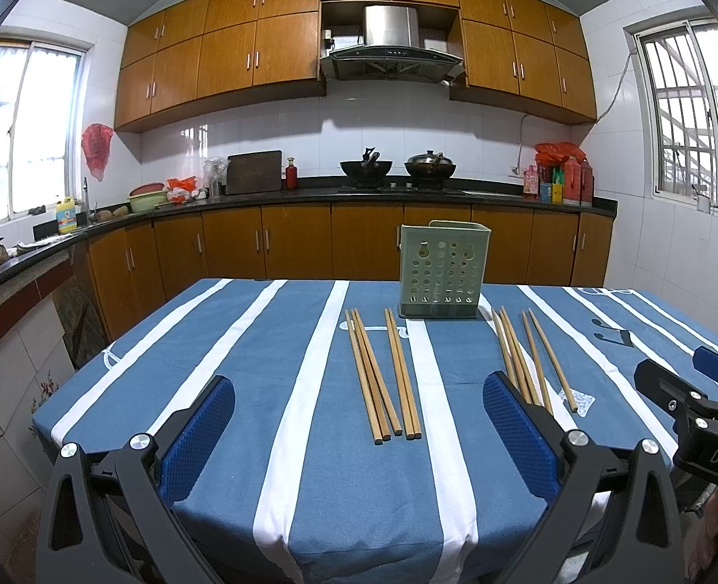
If I'm looking through this camera, how far away is the spot at x=325, y=56 in feet? Number only.
4.5

How far is the spot at x=464, y=168 away from the spot at x=325, y=56 in feet? Number only.
4.0

The spot at x=468, y=435 — depth in feet? Number only.
0.8

What's the range from the camera to the spot at x=464, y=168 in feet? Number only.
6.3

In this picture, how far from the camera is the spot at x=359, y=230 in feet? Number only.
5.1

Find the distance between the spot at x=119, y=424 and the camera. Answer in feet. Number only.
0.7

How far is the spot at x=359, y=230 located from the spot at x=488, y=56 in feet? Number only.
4.7

